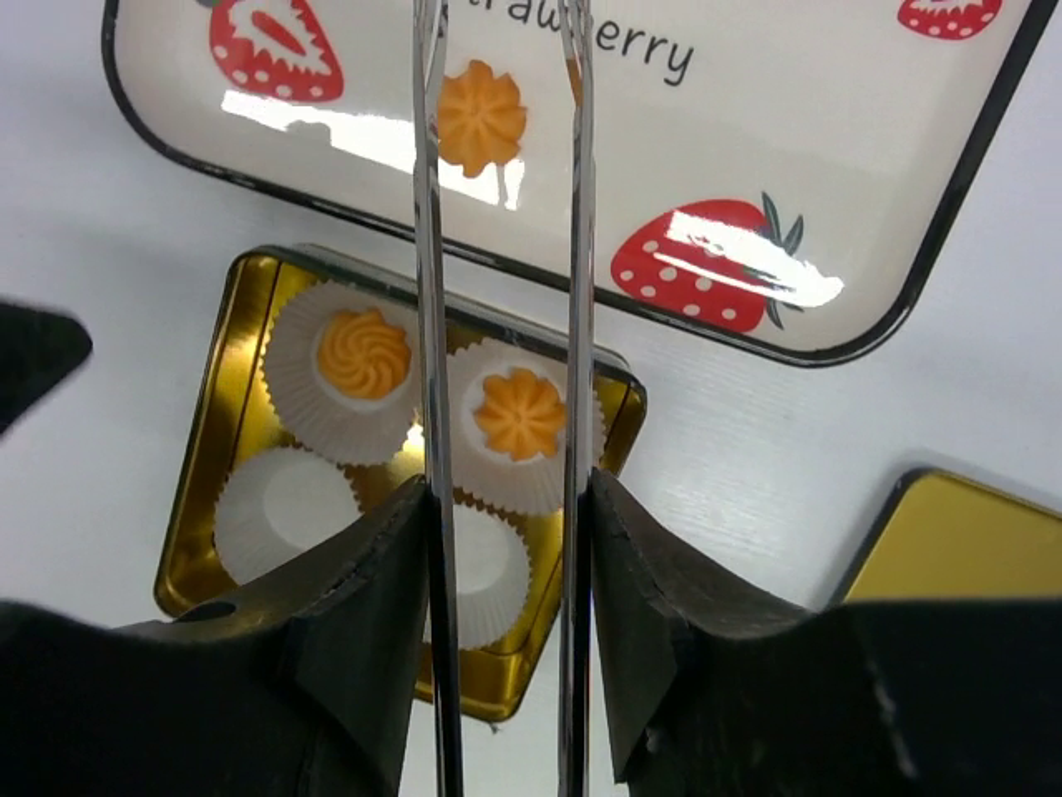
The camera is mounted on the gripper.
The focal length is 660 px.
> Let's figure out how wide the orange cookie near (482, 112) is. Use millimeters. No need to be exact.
37
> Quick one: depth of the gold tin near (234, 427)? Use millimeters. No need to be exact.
280
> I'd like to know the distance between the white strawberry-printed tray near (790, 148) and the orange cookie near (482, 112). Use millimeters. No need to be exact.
132
